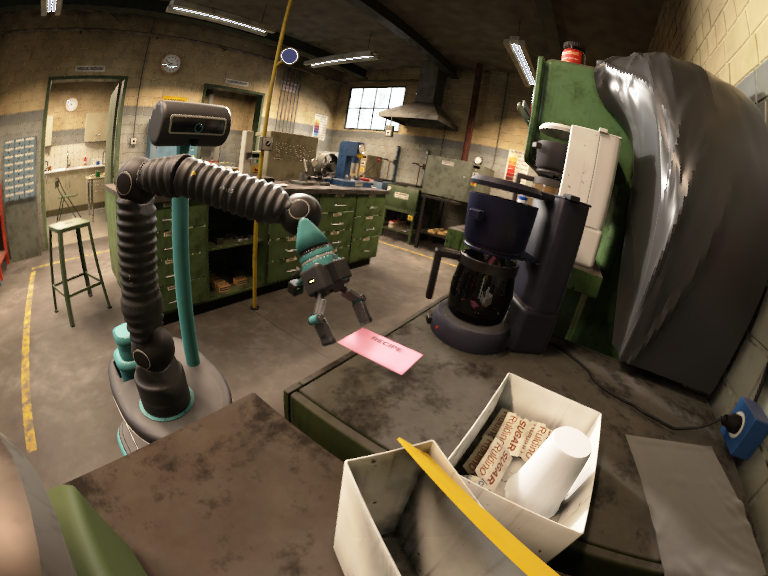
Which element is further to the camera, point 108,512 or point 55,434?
point 55,434

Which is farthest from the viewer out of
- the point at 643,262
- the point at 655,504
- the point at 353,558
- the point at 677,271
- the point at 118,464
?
the point at 643,262

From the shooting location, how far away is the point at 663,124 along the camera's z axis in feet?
1.370

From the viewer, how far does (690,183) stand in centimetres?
36.5

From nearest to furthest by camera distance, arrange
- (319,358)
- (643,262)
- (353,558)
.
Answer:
(353,558)
(643,262)
(319,358)

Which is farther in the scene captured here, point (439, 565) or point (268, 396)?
point (268, 396)

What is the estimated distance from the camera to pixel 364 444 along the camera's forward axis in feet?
1.106

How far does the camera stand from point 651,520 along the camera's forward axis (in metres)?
0.216

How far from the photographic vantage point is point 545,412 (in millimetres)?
373

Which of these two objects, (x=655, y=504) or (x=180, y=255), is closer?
(x=655, y=504)

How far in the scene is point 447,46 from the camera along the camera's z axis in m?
3.436

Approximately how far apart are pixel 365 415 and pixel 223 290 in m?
2.012

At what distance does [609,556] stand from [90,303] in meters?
2.896

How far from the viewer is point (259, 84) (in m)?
4.131

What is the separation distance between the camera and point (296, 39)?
12.067 feet

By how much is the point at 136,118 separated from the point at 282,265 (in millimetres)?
3160

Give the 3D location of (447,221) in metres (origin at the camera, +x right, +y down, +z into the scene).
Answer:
(1.035, -1.084, 5.051)

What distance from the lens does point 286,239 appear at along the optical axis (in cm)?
234.2

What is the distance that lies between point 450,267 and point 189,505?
12.888 feet

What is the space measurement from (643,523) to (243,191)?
2.539 feet

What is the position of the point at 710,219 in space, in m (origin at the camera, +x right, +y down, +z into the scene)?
(0.607, -0.127, 0.359)

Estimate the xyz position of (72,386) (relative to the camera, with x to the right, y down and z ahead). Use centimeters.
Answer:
(-158.0, 50.0, 100.7)

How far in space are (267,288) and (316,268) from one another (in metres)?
2.069
